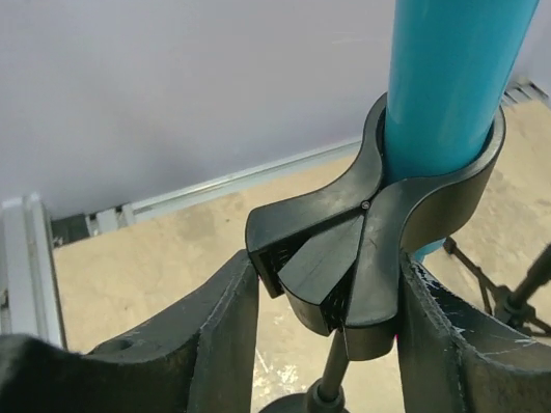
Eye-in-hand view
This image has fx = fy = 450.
<question>Which object, pixel <129, 265> or the black clip at <373, 254>, has more distance to the camera? Tell me briefly.</question>
<answer>I'd go with pixel <129, 265>.</answer>
<question>distance from camera to pixel <540, 72>? Tell me briefly.</question>
<answer>Roughly 0.684 m from the viewpoint.</answer>
<question>How far into the scene is pixel <7, 135>, counting from the camera? Tell me briefly.</question>
<answer>Close to 0.484 m.</answer>
